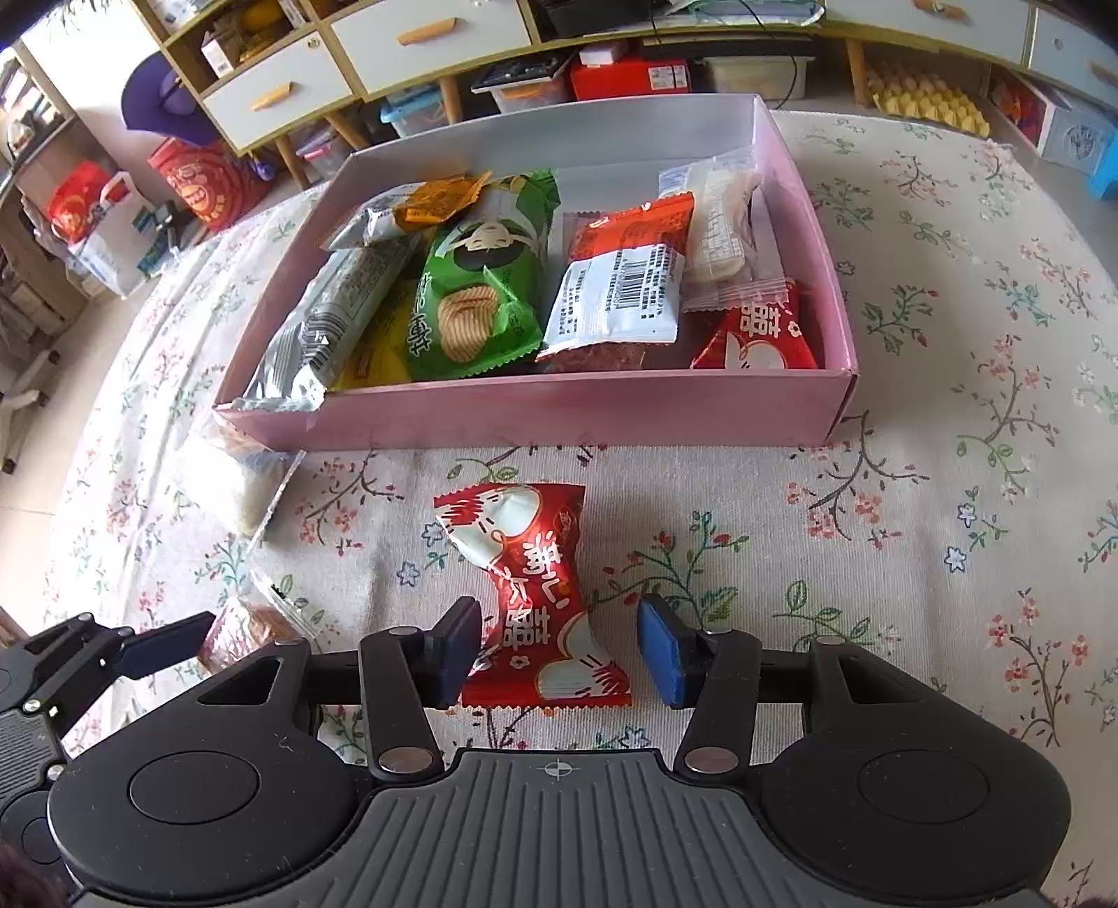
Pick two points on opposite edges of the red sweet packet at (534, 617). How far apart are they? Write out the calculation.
Real size ≈ 6.2 cm
Edge pixels: (517, 483), (546, 707)
Size in pixels = √((546 - 517)² + (707 - 483)²) = 226 px
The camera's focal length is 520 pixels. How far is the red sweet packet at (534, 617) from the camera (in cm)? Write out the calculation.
Depth = focal length × real size / size in pixels = 520 × 6.2 / 226 = 14.3 cm
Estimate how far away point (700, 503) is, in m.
0.18
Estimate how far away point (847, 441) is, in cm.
17.3
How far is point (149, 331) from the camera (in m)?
0.35
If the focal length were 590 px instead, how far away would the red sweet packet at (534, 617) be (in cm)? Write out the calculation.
Depth = focal length × real size / size in pixels = 590 × 6.2 / 226 = 16.2 cm
